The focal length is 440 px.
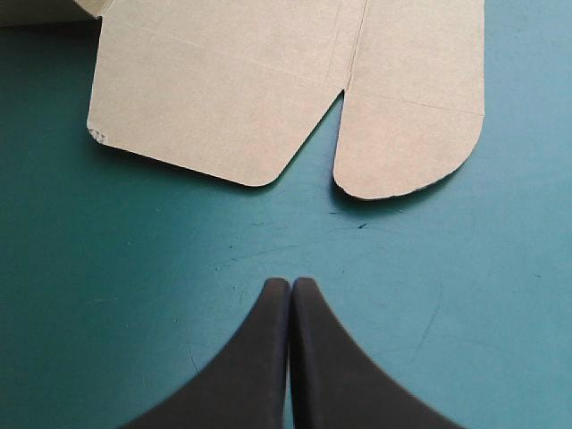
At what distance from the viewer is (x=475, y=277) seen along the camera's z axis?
25.6 centimetres

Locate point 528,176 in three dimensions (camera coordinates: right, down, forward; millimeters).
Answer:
(159, -11, 290)

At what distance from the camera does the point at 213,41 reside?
33.7 cm

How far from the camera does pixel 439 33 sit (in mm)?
358

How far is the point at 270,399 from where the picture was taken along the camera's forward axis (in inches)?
2.61

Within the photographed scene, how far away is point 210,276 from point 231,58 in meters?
0.168

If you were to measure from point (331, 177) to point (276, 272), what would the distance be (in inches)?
2.91

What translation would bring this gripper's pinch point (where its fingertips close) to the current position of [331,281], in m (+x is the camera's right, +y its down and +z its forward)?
(0.025, 0.018, 0.130)

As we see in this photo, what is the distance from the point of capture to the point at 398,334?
23.9 cm

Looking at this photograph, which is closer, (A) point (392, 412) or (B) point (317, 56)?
(A) point (392, 412)

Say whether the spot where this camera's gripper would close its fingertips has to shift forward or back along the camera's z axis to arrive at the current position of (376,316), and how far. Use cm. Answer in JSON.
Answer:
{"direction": "forward", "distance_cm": 12.1}

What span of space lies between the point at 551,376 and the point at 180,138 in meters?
0.253

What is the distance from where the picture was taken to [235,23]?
0.350 metres

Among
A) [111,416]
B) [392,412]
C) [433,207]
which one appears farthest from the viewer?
[433,207]

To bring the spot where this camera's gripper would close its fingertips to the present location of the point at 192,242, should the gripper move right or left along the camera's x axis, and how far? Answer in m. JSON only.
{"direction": "left", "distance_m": 0.056}

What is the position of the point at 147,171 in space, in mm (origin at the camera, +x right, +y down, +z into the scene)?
(-89, -15, 286)

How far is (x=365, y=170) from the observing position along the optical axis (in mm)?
287

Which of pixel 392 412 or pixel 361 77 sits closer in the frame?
pixel 392 412

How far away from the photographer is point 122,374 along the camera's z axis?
0.738 ft

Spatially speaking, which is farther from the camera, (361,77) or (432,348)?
(361,77)

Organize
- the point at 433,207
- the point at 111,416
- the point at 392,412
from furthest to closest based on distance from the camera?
the point at 433,207 > the point at 111,416 > the point at 392,412

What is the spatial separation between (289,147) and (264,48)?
0.097m

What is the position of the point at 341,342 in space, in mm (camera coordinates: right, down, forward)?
(11, 29, 86)

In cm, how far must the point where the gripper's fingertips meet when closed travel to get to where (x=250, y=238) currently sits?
14.4

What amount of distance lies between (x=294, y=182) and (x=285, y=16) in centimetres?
15.2

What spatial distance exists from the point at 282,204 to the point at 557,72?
0.238 meters

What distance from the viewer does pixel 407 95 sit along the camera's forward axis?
1.058 feet
